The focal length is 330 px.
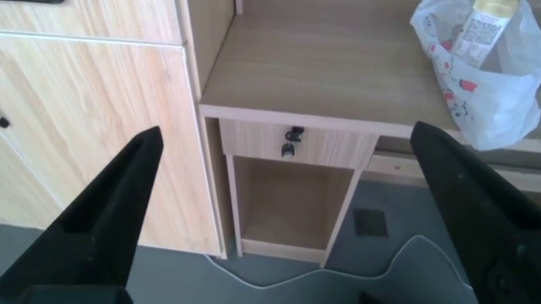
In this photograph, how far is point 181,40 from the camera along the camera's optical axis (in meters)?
0.446

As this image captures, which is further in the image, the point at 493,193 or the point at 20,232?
the point at 20,232

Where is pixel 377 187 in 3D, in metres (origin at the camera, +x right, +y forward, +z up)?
(0.364, 1.153, -0.124)

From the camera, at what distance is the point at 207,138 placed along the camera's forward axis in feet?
1.929

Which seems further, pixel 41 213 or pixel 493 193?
pixel 41 213

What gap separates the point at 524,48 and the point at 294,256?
0.722 meters

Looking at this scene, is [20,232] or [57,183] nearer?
[57,183]

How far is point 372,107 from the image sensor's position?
54.8cm

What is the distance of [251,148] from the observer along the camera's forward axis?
1.985 ft

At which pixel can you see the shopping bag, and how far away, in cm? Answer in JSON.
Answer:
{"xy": [499, 93], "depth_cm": 44.7}

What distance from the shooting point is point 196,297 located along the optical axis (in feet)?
2.981

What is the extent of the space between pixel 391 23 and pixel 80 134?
2.187 feet

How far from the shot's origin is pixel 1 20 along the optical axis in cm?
43.7

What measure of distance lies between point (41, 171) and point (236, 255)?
1.851 ft

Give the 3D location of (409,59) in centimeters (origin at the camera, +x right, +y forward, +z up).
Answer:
(26.3, 63.4, 17.6)

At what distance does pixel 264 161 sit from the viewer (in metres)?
1.086

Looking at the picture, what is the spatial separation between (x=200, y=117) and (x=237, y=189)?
10.04 inches

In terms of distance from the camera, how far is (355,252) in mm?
1014
